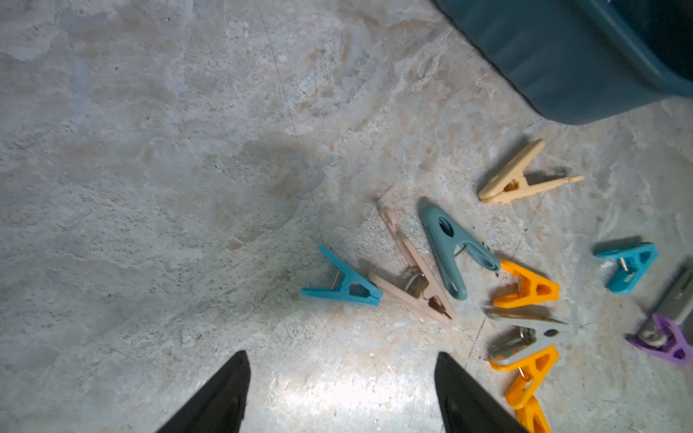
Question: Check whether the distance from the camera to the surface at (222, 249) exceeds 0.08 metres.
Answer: yes

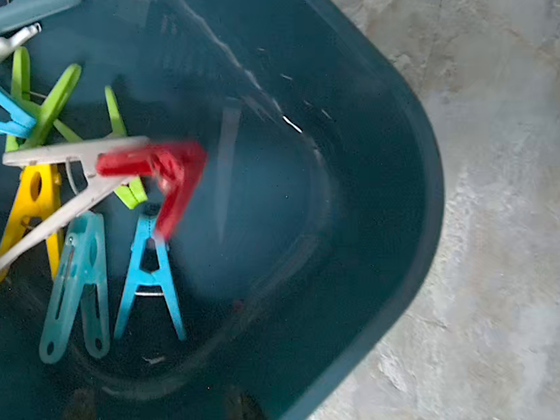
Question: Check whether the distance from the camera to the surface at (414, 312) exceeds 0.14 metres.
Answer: yes

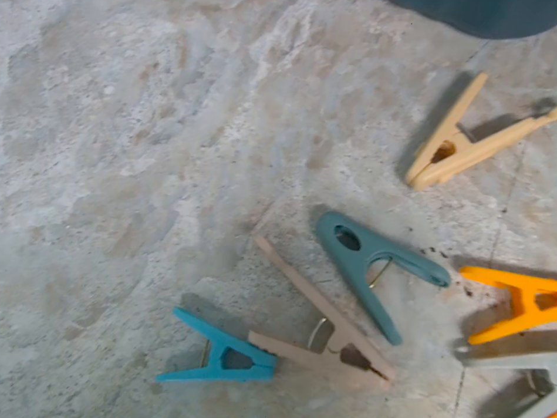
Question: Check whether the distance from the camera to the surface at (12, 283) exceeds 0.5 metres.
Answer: no

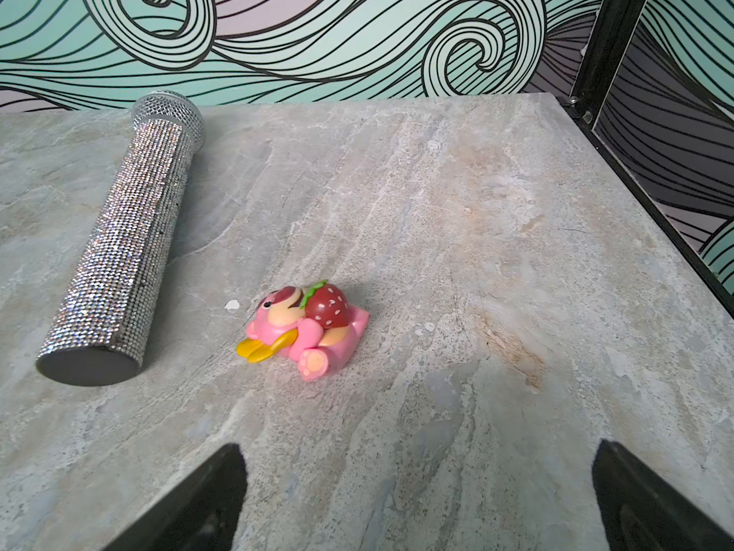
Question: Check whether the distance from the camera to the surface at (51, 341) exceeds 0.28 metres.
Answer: no

